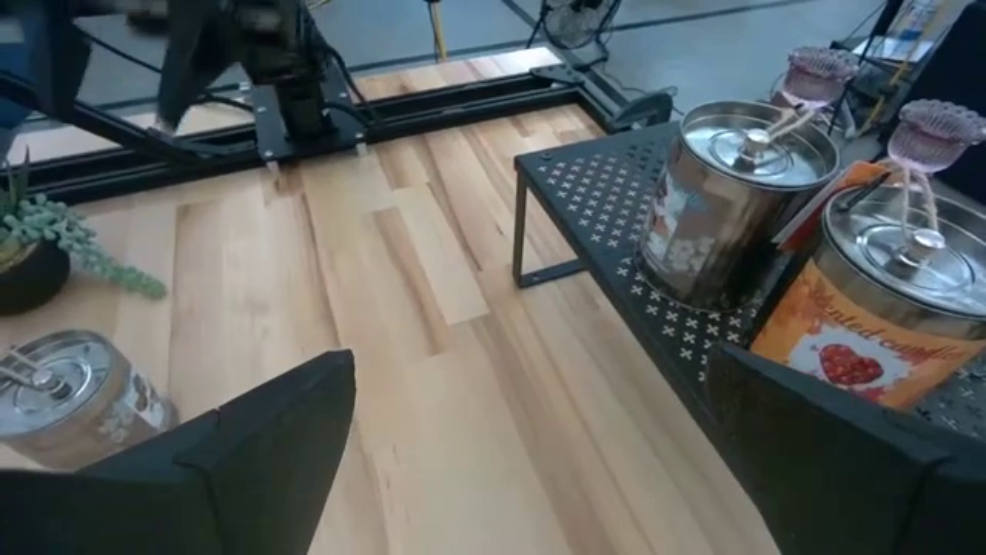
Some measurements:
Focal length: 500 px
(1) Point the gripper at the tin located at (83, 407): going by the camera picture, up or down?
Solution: Down
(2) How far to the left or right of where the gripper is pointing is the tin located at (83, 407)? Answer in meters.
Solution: Left by 0.254 m
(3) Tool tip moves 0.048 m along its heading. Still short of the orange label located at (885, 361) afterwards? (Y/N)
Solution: Y
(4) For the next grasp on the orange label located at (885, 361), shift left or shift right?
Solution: Right
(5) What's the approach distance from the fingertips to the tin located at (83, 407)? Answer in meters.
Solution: 0.155 m
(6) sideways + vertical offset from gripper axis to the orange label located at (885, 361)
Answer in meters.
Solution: Right by 0.146 m, down by 0.043 m
